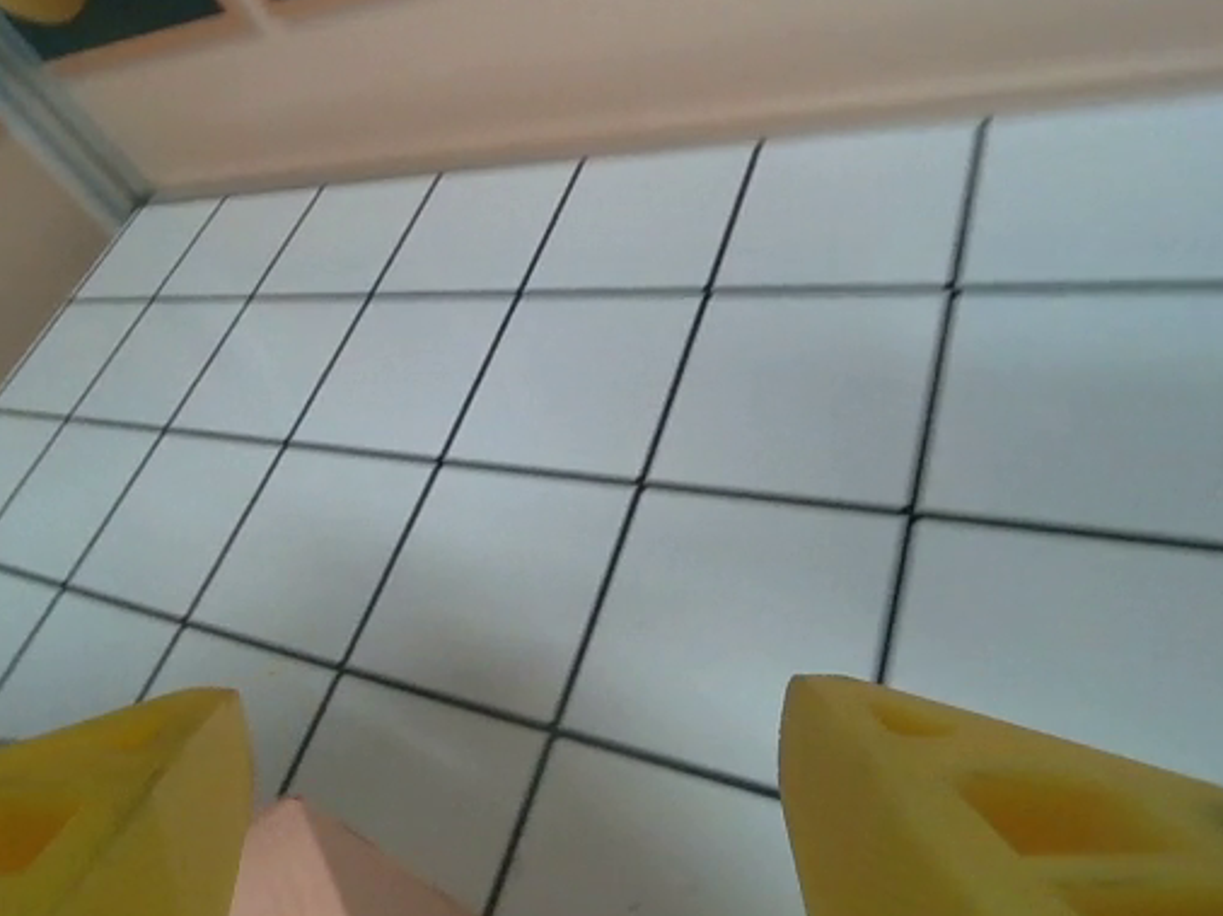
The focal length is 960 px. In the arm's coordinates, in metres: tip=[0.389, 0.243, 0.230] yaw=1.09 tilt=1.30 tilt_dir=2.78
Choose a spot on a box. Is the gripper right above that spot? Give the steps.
Box: pixel (322, 888)
Where the gripper would land: below the image
Offset right in the image ~ -0.093 m
Offset up in the image ~ 0.032 m
Image right, in the arm's axes = (cos(yaw), sin(yaw)) = (cos(1.09), sin(1.09)) = (0.462, 0.887)
Image up, in the arm's axes = (-sin(yaw), cos(yaw)) = (-0.887, 0.462)
Move = offset right * image right + offset up * image up = -0.093 * (0.462, 0.887) + 0.032 * (-0.887, 0.462) = (-0.071, -0.068) m
Goal = tip + move = (0.389, 0.243) + (-0.071, -0.068) = (0.318, 0.175) m
Distance to move = sqrt((-0.071)**2 + (-0.068)**2) = 0.098 m
Lined up (within 0.02 m)? 0.098 >= 0.02, so no
